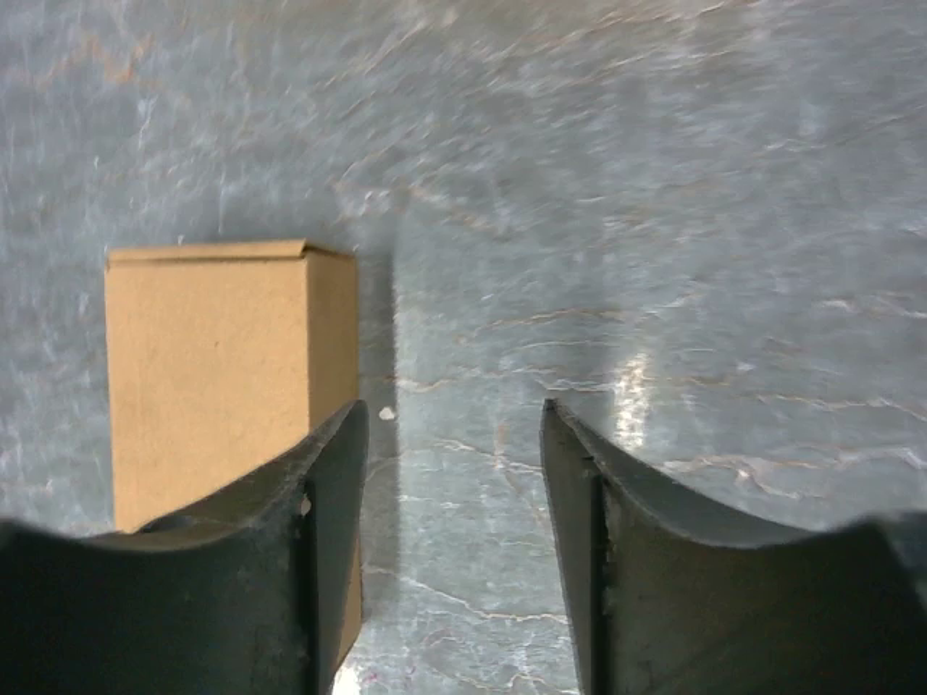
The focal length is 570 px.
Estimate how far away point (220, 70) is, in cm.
27.1
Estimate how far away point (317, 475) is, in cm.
9.7
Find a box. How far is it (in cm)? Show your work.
Pixel: (233, 336)
Opposite edges: (109, 390), (356, 379)
Apparent size = sqrt((356 - 109)**2 + (390 - 379)**2) = 247 px
True size ~ 10.2 cm
Depth = focal length * true size / apparent size = 570 * 10.2 / 247 = 23.5 cm
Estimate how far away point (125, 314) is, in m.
0.231
